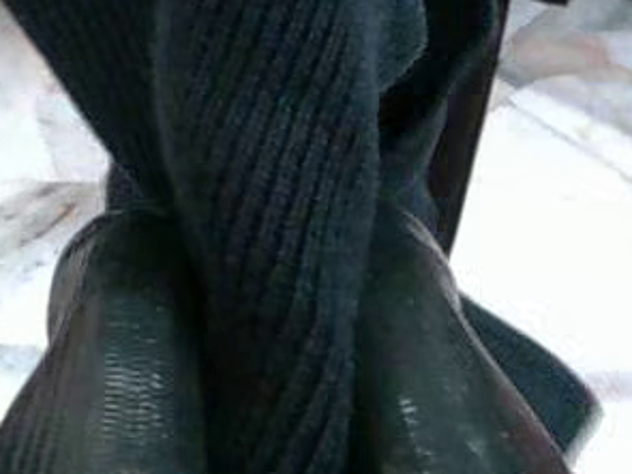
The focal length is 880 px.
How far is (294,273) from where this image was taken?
0.062 meters

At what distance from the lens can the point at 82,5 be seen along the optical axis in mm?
72

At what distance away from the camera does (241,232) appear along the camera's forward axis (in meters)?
0.062

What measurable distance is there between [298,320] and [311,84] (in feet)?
0.055

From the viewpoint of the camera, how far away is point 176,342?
0.062m

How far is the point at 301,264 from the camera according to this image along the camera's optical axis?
62 mm

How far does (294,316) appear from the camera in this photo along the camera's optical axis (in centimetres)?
6.1

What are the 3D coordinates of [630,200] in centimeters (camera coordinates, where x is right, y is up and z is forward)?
(44.4, 5.4, 131.3)

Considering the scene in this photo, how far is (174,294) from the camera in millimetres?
66

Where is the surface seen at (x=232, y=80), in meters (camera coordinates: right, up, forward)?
(-0.006, 0.011, 0.062)

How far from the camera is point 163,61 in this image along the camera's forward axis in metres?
0.065

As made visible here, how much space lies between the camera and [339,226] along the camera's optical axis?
63mm

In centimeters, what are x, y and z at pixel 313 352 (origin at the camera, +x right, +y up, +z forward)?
(0.0, -0.8, 6.1)
